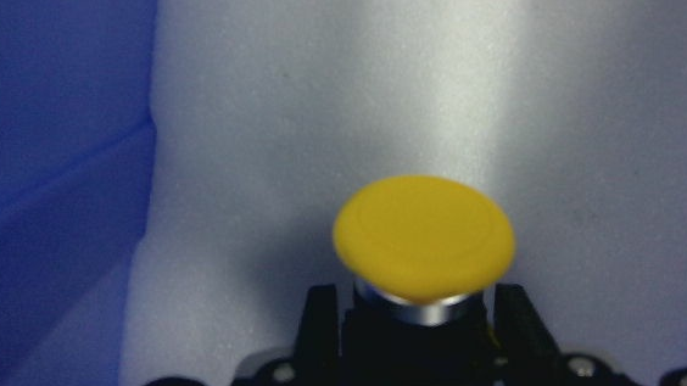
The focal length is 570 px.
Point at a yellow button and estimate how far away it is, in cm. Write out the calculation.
Position in the image: (424, 238)
Edges: (344, 208), (506, 269)
Apparent span = sqrt((506 - 344)**2 + (269 - 208)**2) = 173 px
True span ~ 4.1 cm
Depth = focal length * true span / apparent span = 570 * 4.1 / 173 = 13.5 cm
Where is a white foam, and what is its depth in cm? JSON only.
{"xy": [510, 11], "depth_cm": 15.5}
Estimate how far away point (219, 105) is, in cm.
15.4
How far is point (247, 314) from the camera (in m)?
0.165
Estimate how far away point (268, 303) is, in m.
0.165
